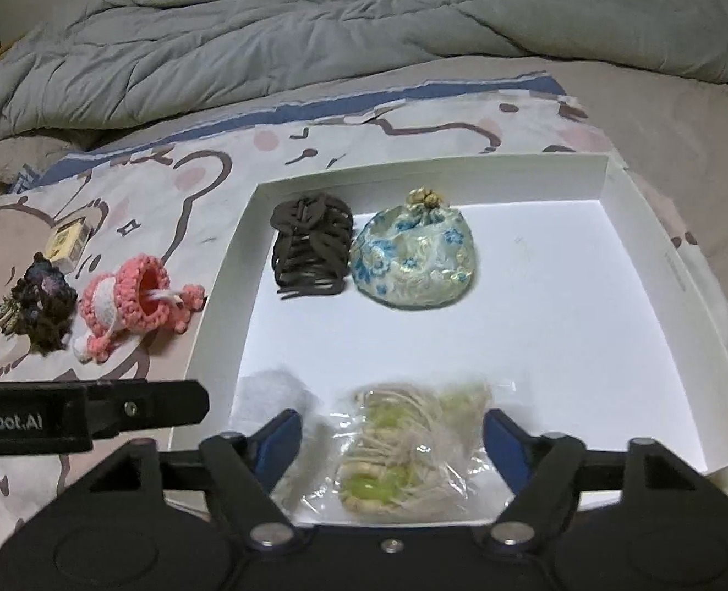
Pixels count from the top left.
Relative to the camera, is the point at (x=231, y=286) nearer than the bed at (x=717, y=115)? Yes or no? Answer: Yes
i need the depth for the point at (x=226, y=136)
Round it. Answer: Its depth is about 0.48 m.
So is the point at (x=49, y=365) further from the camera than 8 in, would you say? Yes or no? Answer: Yes
